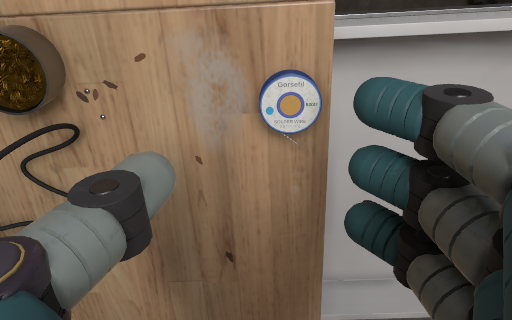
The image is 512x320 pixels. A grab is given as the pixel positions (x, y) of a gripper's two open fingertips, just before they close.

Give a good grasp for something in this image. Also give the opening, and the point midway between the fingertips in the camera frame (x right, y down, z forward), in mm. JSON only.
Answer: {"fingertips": [[248, 110], [331, 90]], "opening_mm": 76, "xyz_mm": [30, -53, 331]}

